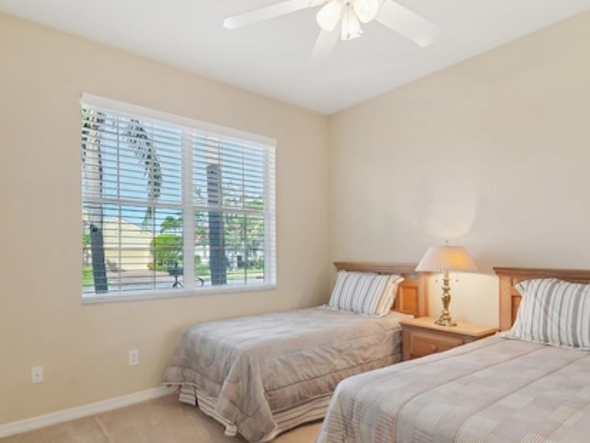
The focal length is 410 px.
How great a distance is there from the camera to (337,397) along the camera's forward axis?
1815 millimetres

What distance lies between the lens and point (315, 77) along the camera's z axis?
3714 mm

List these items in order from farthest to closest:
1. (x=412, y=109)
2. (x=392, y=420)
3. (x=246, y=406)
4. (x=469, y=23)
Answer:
1. (x=412, y=109)
2. (x=469, y=23)
3. (x=246, y=406)
4. (x=392, y=420)

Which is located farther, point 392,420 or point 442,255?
point 442,255

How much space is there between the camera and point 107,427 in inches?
103

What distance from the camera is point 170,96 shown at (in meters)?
3.42

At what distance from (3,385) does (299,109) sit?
350 cm

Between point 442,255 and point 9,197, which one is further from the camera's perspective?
point 442,255

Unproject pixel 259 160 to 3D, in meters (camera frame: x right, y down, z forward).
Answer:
(-0.36, -0.59, 4.10)

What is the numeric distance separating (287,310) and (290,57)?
7.51 feet

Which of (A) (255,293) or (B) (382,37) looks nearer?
(B) (382,37)

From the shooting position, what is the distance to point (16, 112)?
2.65m

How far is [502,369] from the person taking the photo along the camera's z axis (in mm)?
2050

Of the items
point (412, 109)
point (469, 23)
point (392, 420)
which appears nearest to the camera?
point (392, 420)

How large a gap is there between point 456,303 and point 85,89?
10.9 ft

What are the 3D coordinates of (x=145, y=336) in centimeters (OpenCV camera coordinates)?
(-118, 91, 313)

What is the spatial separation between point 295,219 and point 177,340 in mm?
1699

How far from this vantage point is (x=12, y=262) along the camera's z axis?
8.46 ft

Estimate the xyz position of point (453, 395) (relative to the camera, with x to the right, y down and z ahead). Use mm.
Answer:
(643, 712, 1689)

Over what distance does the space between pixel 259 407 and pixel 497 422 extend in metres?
1.40

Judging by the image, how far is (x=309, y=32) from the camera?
2.97 meters

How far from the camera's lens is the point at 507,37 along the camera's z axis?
3.16 meters

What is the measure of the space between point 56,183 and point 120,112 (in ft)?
2.44
